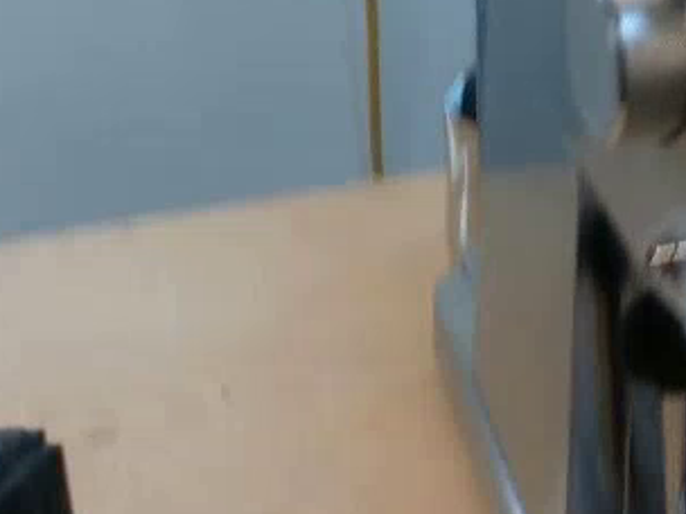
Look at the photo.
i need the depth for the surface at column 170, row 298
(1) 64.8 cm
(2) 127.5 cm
1

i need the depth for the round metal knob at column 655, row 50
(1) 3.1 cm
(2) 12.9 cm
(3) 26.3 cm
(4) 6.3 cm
3

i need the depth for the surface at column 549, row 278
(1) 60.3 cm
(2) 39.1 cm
2

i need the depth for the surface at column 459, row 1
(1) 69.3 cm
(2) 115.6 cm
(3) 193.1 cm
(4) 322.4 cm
2

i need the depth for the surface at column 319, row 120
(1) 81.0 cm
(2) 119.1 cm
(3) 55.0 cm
2

